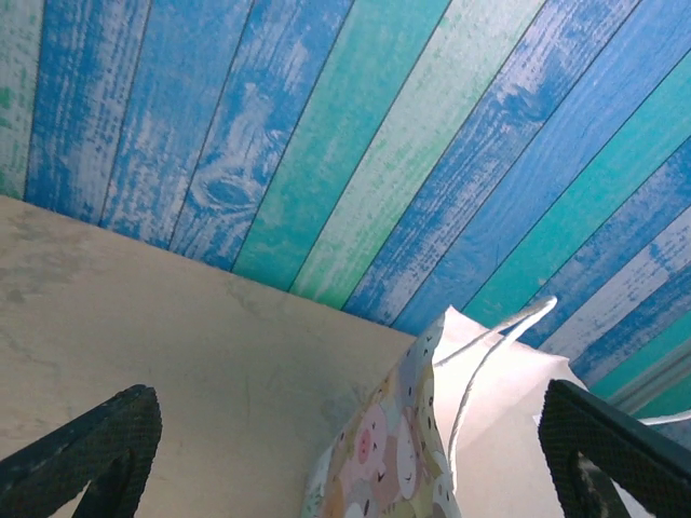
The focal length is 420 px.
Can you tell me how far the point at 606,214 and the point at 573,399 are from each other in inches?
25.69

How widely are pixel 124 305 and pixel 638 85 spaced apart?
684mm

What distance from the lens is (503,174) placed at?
583 mm

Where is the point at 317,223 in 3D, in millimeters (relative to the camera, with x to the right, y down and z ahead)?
(-43, -51, 612)

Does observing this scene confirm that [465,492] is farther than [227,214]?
No

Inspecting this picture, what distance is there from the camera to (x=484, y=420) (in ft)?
1.210

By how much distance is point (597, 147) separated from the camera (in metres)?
0.566

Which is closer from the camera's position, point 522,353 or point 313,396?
point 522,353

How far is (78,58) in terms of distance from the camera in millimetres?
467

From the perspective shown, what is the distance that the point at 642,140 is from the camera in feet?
1.848

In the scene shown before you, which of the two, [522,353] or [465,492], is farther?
[465,492]

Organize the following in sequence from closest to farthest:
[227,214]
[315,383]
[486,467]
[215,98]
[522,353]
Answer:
[522,353] → [486,467] → [215,98] → [315,383] → [227,214]

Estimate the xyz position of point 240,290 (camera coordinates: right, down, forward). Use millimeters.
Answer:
(-154, 45, 608)

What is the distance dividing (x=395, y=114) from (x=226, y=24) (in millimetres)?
220

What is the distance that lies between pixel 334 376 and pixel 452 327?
30.2 centimetres

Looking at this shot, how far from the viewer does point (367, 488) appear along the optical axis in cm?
28.6

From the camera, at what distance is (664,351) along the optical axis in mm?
813

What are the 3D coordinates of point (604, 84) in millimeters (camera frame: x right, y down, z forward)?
(320, -218, 519)

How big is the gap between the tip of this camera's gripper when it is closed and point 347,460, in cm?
27.8

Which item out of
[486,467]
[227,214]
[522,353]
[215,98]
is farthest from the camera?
[227,214]

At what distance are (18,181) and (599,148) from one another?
772 millimetres

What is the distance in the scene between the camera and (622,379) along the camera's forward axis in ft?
2.812

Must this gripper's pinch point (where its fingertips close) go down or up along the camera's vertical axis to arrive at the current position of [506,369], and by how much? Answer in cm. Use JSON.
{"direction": "down", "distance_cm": 5.6}

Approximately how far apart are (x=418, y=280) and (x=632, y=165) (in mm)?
343

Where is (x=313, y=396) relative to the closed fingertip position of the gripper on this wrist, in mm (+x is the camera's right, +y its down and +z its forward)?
(-43, 139, 433)

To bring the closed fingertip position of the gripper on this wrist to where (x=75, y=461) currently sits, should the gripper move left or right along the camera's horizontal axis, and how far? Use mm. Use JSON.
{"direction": "left", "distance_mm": 45}

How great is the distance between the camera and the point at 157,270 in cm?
56.0
